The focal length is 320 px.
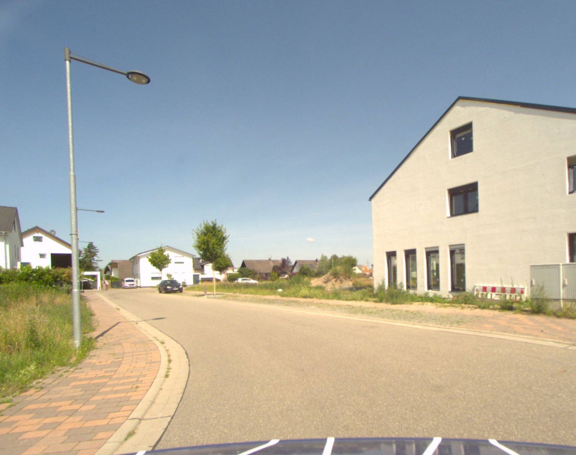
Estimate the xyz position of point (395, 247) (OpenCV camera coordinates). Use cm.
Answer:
(628, 113, 1756)

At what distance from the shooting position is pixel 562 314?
7258 mm

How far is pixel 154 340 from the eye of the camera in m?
8.94

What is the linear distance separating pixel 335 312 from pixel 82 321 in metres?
8.51

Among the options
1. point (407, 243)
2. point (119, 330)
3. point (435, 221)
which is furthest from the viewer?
point (407, 243)

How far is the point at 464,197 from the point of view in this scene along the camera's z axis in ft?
47.2

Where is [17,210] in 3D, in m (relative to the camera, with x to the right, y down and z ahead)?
(-27.62, -1.32, 37.90)

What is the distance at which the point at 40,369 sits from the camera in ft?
19.1

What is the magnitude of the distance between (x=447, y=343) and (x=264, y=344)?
4.21 metres

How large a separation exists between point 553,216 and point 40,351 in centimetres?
1558

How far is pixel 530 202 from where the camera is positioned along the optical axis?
11.7 metres

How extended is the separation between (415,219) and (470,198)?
3.48 metres

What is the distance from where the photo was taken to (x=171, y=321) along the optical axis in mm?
12566

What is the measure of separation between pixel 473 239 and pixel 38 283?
25.5 m

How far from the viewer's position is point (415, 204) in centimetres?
1665

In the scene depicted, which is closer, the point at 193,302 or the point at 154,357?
the point at 154,357

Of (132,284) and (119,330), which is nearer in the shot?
(119,330)

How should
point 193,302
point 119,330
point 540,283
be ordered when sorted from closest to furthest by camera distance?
point 540,283
point 119,330
point 193,302

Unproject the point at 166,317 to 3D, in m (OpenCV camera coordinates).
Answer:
(-5.12, 3.91, 13.96)

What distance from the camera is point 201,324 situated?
1108 cm

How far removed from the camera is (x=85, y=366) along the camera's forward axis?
6.31 metres

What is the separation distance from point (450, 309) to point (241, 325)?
7353 mm

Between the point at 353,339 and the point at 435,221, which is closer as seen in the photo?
the point at 353,339
